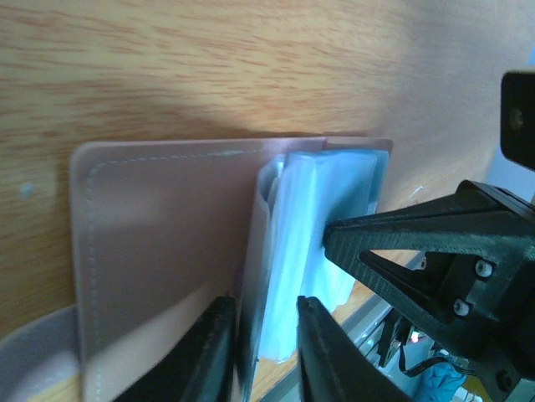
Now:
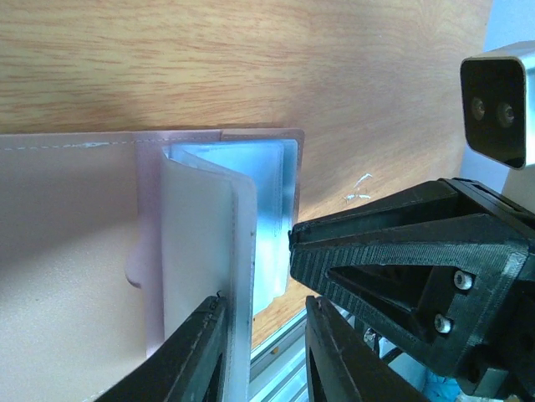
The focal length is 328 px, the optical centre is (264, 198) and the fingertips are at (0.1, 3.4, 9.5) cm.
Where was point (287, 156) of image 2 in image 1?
[378, 169]
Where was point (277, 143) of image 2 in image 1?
[372, 155]
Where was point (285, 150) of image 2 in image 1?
[377, 163]
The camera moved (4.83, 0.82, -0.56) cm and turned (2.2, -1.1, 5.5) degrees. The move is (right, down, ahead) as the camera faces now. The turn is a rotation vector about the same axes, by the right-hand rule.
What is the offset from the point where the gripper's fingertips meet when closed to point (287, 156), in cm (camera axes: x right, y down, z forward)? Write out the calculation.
In image 1: (378, 169)
Lens distortion: small
With the camera's turn undone = (378, 169) rotated by (-2.2, 1.1, -5.5) degrees = (382, 170)
Shift in x = 382 - 287 = 95 px
Pixels from centre = 382 - 264 = 118 px
Depth = (focal length · move right - pixels from centre · move ahead) / shift = (328 · 4.83 - 118 · (-0.56)) / 95 = (1584.24 - (-66.08)) / 95 = 1650.32 / 95 = 17.4 cm
Right of the camera = (x - centre x) · depth / focal length = (287 - 264) · 17.4 / 328 = 1.2 cm
Down from the camera = (y - centre y) · depth / focal length = (156 - 198) · 17.4 / 328 = -2.2 cm
From the fingertips = (right, down, depth) - fingertips = (1.2, -2.2, 17.4) - (0.1, 3.4, 9.5) = (1.1, -5.6, 7.9) cm
Between the fingers? no
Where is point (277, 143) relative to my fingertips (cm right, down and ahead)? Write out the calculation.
In image 1: (372, 155)
Lens distortion: small
With the camera's turn undone = (372, 155) rotated by (-2.2, 1.1, -5.5) degrees = (374, 157)
Shift in x = 374 - 277 = 97 px
Pixels from centre = 374 - 264 = 110 px
Depth = (focal length · move right - pixels from centre · move ahead) / shift = (328 · 4.83 - 110 · (-0.56)) / 97 = (1584.24 - (-61.6)) / 97 = 1645.84 / 97 = 17.0 cm
Right of the camera = (x - centre x) · depth / focal length = (277 - 264) · 17.0 / 328 = 0.7 cm
Down from the camera = (y - centre y) · depth / focal length = (143 - 198) · 17.0 / 328 = -2.9 cm
From the fingertips = (right, down, depth) - fingertips = (0.7, -2.9, 17.0) - (0.1, 3.4, 9.5) = (0.6, -6.3, 7.5) cm
Between the fingers? no
